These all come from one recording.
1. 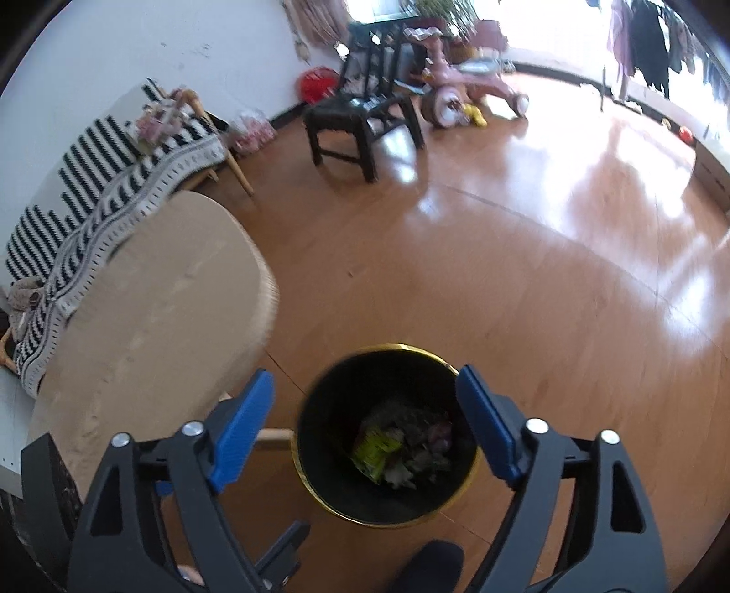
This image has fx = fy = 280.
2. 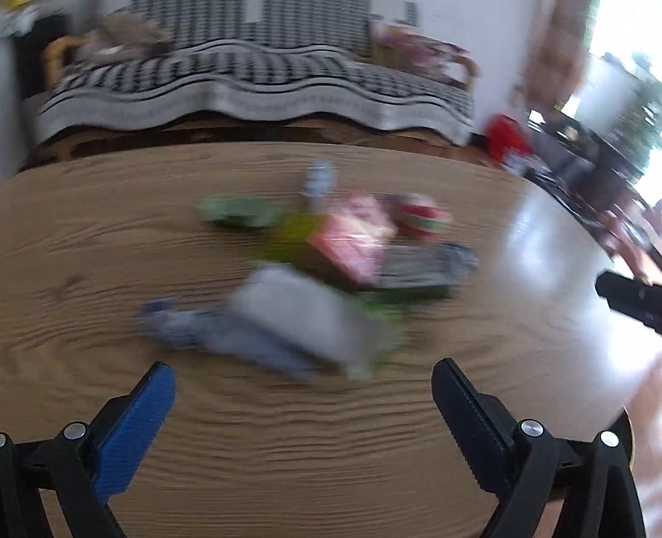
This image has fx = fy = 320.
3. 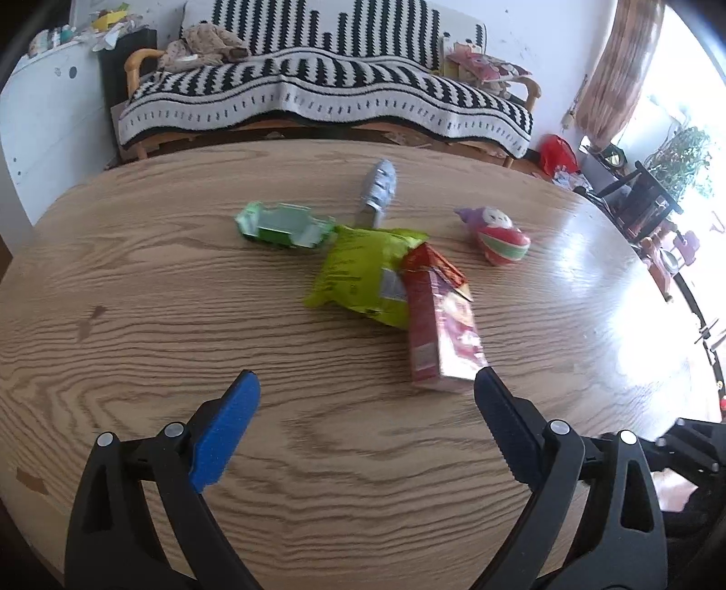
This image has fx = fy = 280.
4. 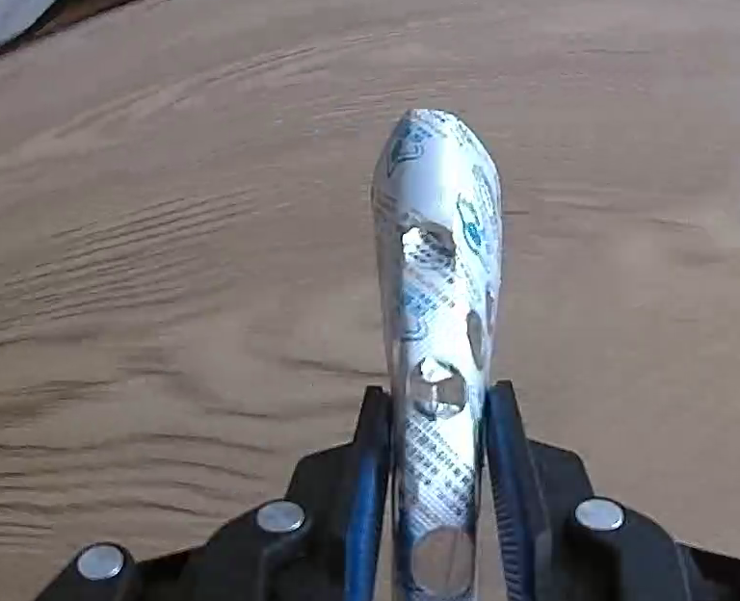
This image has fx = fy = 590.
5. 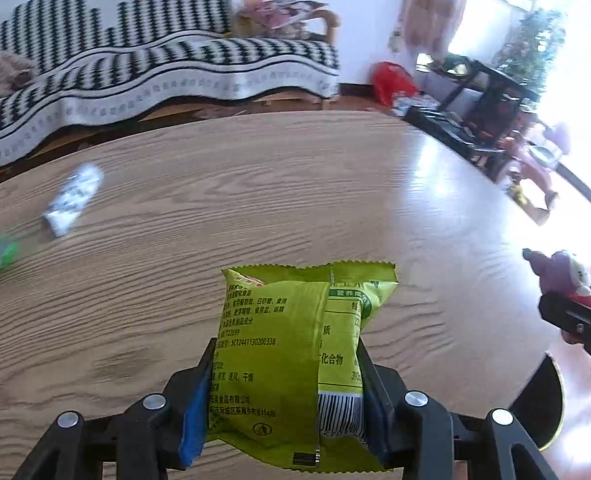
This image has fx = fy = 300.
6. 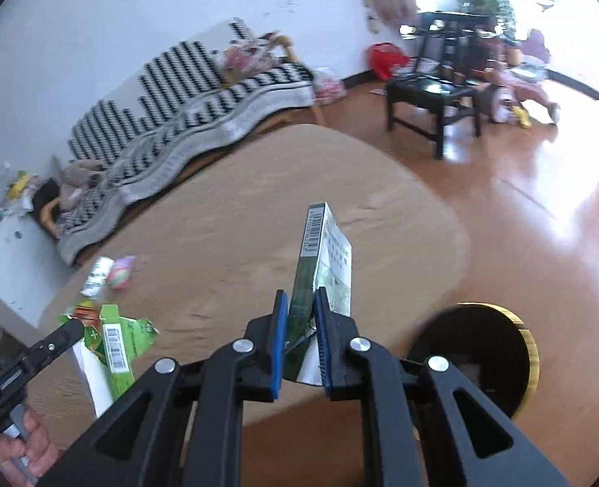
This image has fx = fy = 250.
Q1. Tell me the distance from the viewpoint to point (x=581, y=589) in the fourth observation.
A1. 2.7 in

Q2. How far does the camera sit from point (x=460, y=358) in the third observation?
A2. 5.9 in

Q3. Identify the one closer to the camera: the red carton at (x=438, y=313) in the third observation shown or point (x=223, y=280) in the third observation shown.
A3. the red carton at (x=438, y=313) in the third observation shown

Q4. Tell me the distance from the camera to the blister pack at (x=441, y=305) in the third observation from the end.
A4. 4.5 in

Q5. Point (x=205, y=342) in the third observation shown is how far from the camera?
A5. 6.6 in

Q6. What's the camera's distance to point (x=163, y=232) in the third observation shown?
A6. 8.6 in

